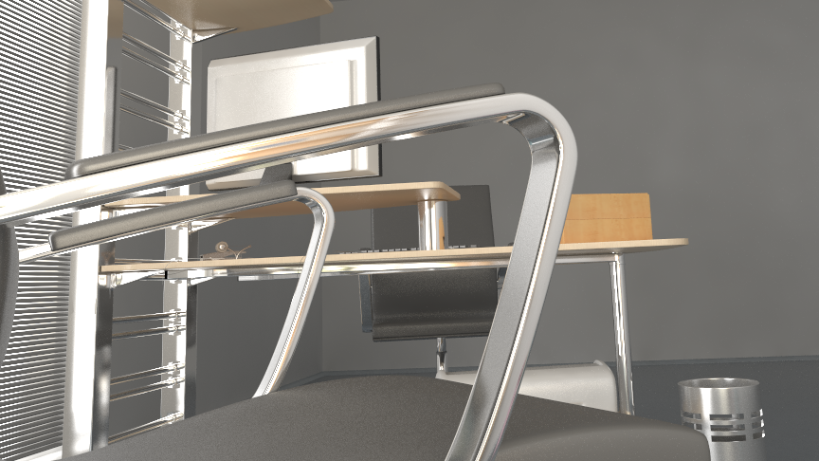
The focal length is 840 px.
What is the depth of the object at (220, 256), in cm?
246.6
